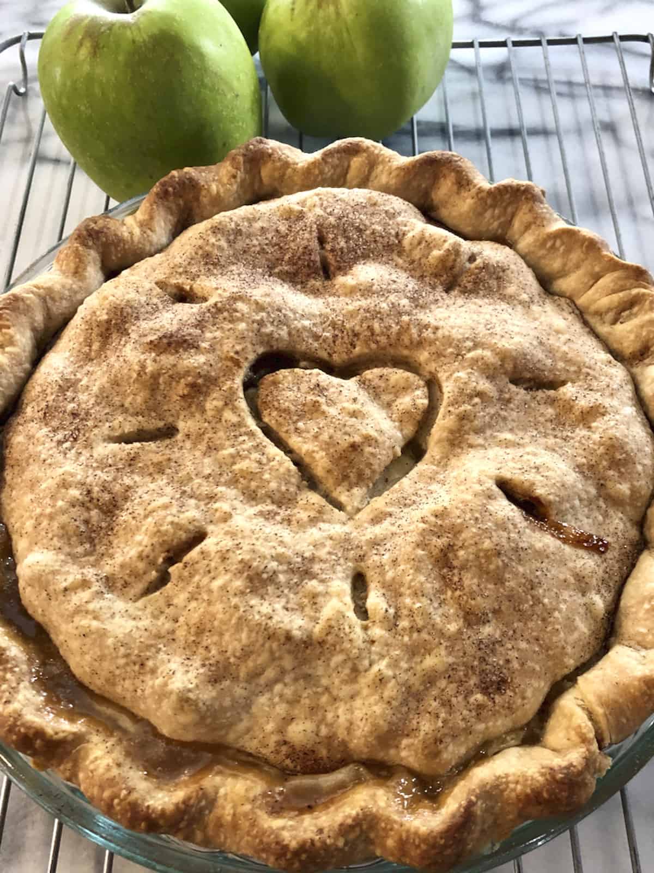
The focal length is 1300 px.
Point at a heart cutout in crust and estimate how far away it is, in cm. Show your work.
Pixel: (345, 428)
Edges: (256, 405), (422, 449)
Size in pixels = sqrt((422 - 256)^2 + (449 - 405)^2) = 172 px
Physical size: about 6.0 cm
Distance from the camera = focal length * physical size / size in pixels = 1300 * 6.0 / 172 = 45.3 cm
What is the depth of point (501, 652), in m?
0.417
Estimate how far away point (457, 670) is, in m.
0.413
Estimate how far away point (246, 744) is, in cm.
41.0
